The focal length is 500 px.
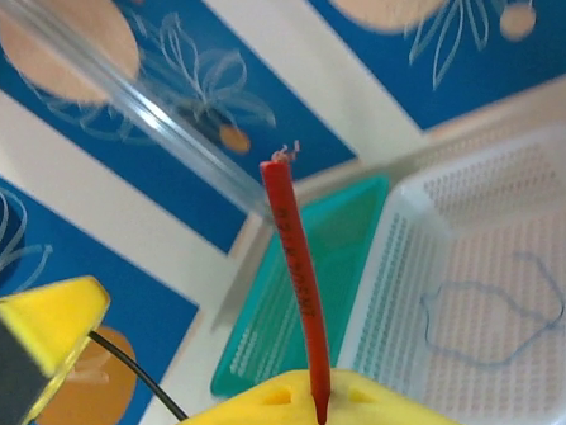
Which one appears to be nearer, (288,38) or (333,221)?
(288,38)

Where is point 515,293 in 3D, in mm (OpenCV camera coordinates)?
(269, 94, 556)

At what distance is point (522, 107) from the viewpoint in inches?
23.25

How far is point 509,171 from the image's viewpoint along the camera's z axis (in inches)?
23.42

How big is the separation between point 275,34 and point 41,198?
0.428 m

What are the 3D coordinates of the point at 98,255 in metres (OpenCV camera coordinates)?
(-0.290, 0.068, 0.802)

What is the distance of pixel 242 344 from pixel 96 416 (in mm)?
236

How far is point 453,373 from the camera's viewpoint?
0.553 m

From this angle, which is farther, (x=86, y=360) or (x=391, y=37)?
(x=86, y=360)

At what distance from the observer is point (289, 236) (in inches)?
2.53

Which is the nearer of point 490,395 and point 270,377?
point 490,395

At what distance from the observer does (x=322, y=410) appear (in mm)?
76

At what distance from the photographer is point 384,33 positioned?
1.938 ft

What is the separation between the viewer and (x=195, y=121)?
0.887m

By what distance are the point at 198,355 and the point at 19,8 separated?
2.030 feet

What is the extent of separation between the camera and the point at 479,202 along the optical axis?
0.647 meters

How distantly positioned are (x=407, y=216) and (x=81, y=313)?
1.762 ft
